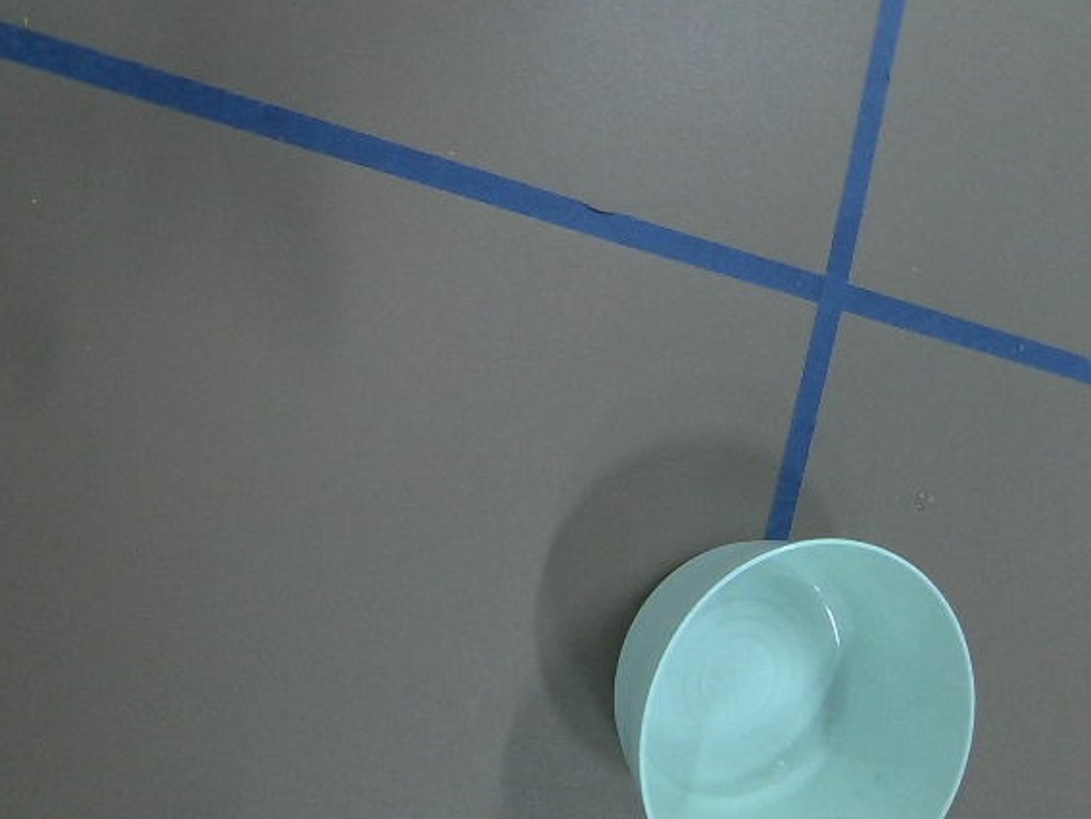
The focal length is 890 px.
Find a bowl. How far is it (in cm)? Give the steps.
Location: (794, 675)
Edges: (617, 678), (972, 678)
Apparent size = 972 - 617 = 355 px
Physical size ≈ 11.4 cm
Distance from the camera = focal length · physical size / apparent size = 890 · 11.4 / 355 = 28.6 cm
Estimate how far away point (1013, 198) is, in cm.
33.6
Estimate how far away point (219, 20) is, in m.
0.27
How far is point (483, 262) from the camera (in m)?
0.29
